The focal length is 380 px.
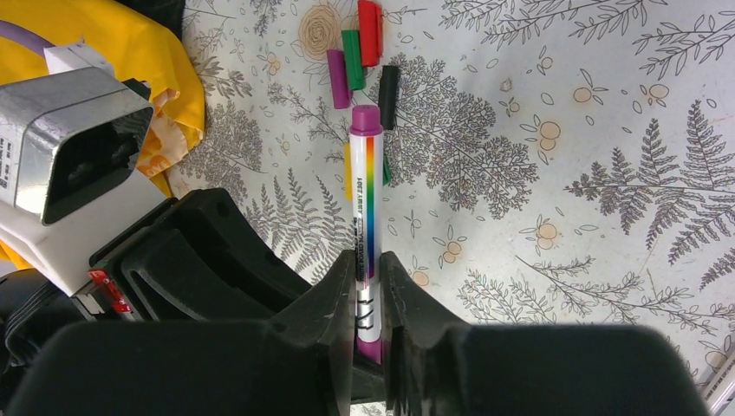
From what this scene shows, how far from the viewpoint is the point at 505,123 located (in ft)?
0.742

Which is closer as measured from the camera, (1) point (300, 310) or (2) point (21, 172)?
(1) point (300, 310)

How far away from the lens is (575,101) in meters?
0.205

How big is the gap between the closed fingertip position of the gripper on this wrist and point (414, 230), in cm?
12.6

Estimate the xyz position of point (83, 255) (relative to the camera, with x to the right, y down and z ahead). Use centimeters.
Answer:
(-10.5, 1.6, 13.5)

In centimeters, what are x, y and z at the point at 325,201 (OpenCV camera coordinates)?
(-3.7, -0.9, 30.8)

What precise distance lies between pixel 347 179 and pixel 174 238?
0.153 meters

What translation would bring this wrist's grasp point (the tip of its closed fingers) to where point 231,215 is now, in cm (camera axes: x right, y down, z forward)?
(-6.3, -1.7, 2.3)

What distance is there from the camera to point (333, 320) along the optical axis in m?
0.079

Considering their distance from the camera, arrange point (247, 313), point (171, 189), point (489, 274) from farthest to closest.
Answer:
point (171, 189) > point (489, 274) > point (247, 313)

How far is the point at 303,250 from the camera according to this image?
0.331 meters

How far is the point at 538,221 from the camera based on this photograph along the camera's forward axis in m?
0.228

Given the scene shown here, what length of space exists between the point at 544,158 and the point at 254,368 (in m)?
0.221

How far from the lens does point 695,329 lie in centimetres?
19.8

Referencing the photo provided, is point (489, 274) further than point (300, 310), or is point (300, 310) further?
point (489, 274)

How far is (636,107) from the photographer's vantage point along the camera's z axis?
0.193m

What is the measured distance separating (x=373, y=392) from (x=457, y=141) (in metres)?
0.158

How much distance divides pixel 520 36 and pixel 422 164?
0.313ft

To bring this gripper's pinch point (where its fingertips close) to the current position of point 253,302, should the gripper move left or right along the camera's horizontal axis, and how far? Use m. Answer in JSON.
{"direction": "left", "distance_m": 0.049}

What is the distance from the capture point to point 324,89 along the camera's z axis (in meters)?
0.286

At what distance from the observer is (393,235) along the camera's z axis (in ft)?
0.921

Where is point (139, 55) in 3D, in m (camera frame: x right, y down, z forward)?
(-0.198, -0.134, 0.317)

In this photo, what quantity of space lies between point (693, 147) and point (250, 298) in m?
0.223

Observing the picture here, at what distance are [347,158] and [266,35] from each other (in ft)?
0.412

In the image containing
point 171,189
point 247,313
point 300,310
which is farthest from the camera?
point 171,189

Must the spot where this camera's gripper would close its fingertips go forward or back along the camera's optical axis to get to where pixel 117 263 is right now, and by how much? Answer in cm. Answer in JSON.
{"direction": "back", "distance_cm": 1.8}

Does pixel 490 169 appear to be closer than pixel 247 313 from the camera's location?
No
